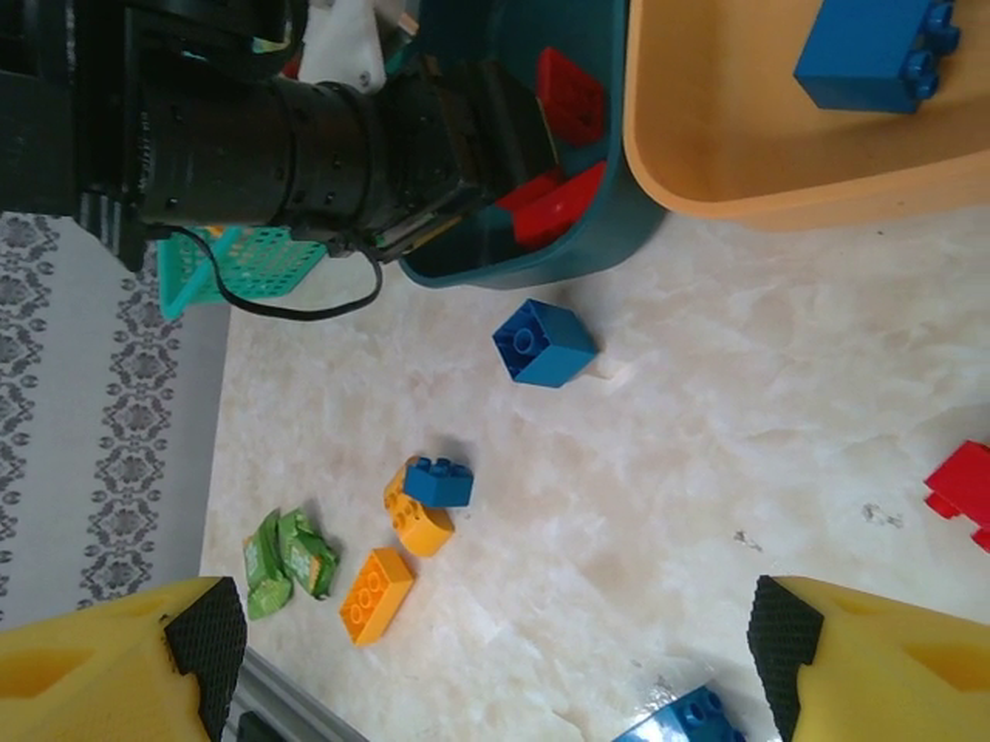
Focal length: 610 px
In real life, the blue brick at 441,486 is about 1.7 inches long.
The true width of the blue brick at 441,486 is 1.1 inches.
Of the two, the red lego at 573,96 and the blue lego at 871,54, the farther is the red lego.
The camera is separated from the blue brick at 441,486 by 14.7 inches.
